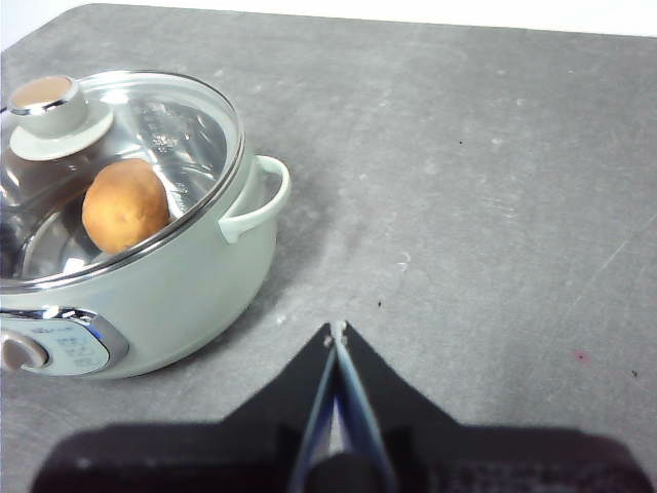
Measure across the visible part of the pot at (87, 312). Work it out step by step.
True size ≈ 25.0 cm
Edge pixels: (145, 72), (145, 372)
Apparent size = 372 - 72 = 300 px
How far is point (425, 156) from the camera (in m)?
0.519
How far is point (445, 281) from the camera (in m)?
0.408
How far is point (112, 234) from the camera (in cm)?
35.6
